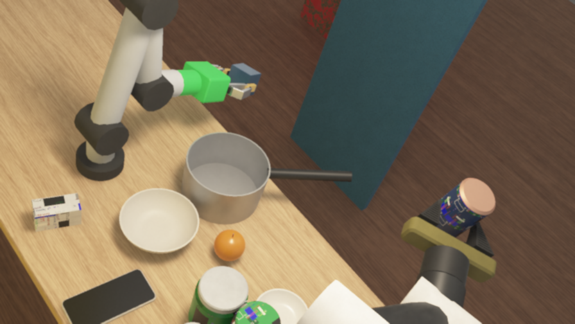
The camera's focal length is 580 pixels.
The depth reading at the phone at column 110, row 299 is 98 centimetres.
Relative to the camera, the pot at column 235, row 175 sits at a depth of 125 centimetres.
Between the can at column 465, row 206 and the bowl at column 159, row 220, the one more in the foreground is the can.
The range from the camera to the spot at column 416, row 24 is 201 centimetres.
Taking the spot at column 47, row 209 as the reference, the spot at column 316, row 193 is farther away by 154 centimetres.
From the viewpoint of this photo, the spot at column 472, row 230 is 95 centimetres away.
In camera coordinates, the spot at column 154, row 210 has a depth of 113 centimetres.
